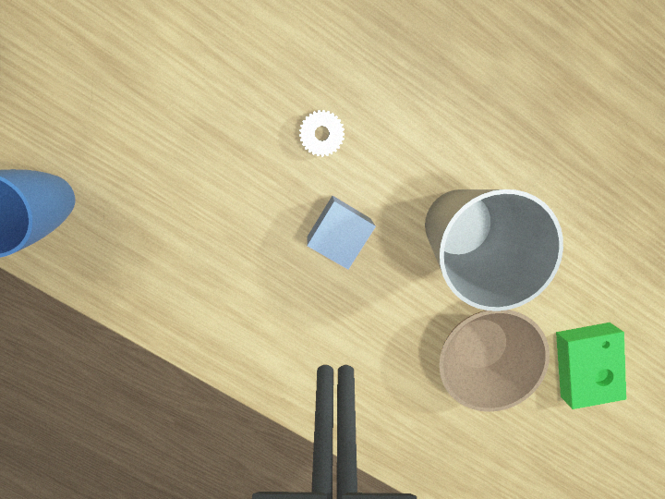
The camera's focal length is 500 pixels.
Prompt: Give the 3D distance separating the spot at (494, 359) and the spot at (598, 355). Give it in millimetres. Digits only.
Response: 96

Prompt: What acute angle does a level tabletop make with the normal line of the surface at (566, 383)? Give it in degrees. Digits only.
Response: 1

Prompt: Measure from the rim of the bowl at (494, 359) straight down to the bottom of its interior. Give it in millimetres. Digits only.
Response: 38

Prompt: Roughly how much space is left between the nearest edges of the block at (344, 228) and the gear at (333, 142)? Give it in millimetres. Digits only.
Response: 36

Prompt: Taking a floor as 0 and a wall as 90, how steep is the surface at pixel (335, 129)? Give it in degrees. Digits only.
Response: 0

